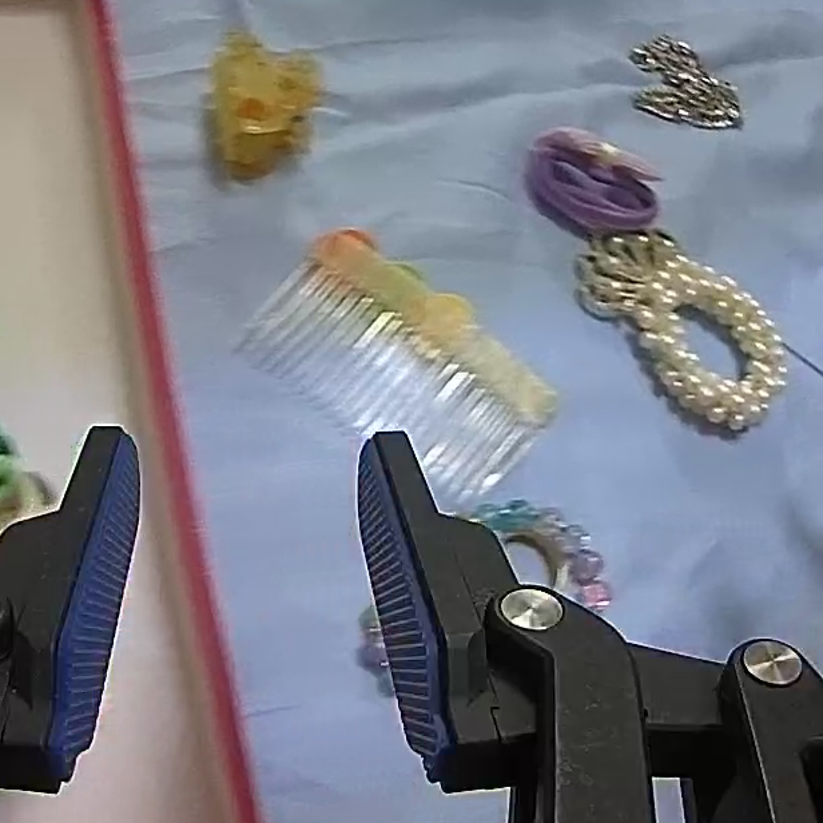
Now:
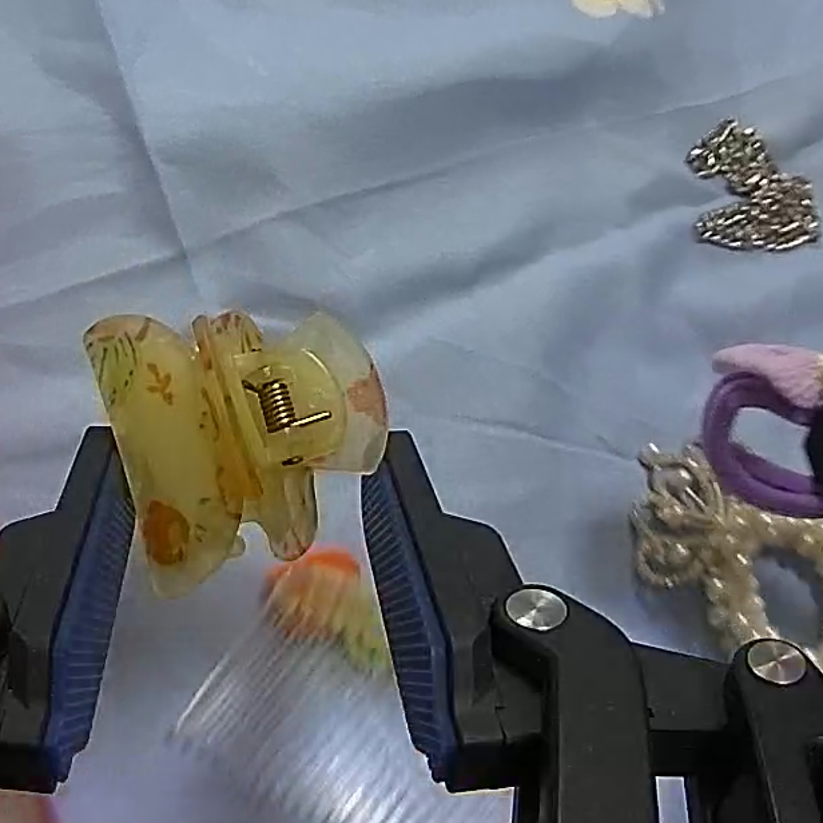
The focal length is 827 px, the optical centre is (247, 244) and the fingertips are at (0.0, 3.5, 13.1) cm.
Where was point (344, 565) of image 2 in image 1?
[364, 242]
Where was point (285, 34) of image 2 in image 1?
out of view
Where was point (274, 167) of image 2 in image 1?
[324, 14]
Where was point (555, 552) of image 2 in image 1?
[514, 270]
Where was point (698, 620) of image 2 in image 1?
[633, 345]
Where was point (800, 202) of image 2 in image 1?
[726, 98]
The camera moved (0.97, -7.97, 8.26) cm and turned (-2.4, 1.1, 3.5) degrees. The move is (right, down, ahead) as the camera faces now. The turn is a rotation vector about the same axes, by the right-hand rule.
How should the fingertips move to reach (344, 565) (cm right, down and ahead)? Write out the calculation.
Same point in image 1: (364, 242)
Lens distortion: large, but it mostly cancels out here
Without the rotation = (364, 242) rotated by (2.4, -1.1, -3.5) degrees = (347, 201)
Disparity in y = 201 - 565 = -364 px
Pixels from centre = 201 - 244 = -43 px
Depth = (focal length * move down - pixels from centre * move ahead) / disparity = (827 * (-7.97) - (-43) * 8.26) / (-364) = (-6591.19 - (-355.18)) / (-364) = -6236.01 / (-364) = 17.1 cm
Right of the camera ≈ 2.1 cm
Down from the camera ≈ 7.0 cm
From the fingertips = (right, down, depth) - fingertips = (2.1, 7.0, 17.1) - (0.0, 3.5, 13.1) = (2.1, 3.5, 4.0) cm
Is that point where the fingertips would close? no
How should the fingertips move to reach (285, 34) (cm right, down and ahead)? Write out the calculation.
Same point in image 1: out of view, so can't triangulate
Depth ≈ 23.9 cm
Right of the camera = (x - centre x) * depth / focal length = (285 - 247) * 23.9 / 827 = 1.1 cm
Down from the camera = (y - centre y) * depth / focal length = (34 - 244) * 23.9 / 827 = -6.1 cm
From the fingertips = (right, down, depth) - fingertips = (1.1, -6.1, 23.9) - (0.0, 3.5, 13.1) = (1.1, -9.6, 10.8) cm
Is that point where the fingertips would close? no
